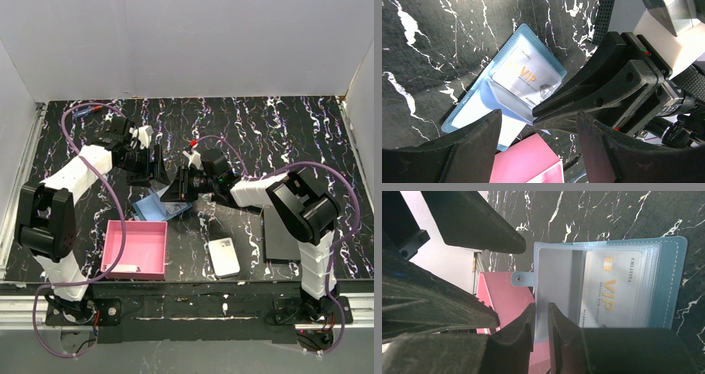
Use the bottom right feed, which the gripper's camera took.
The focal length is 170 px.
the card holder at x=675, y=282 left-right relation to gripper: right
